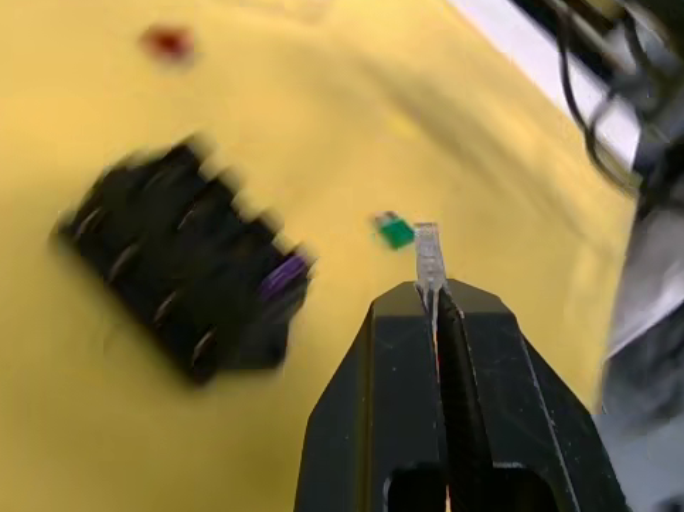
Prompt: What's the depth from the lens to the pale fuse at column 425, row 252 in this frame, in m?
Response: Estimated at 0.108 metres.

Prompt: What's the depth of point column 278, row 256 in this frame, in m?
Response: Estimated at 0.171 metres.

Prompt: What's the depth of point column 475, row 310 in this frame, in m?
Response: Estimated at 0.077 metres.

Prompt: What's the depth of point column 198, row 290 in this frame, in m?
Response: Estimated at 0.156 metres.

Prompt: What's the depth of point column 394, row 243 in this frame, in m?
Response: Estimated at 0.247 metres.

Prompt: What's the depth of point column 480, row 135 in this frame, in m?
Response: Estimated at 0.360 metres.

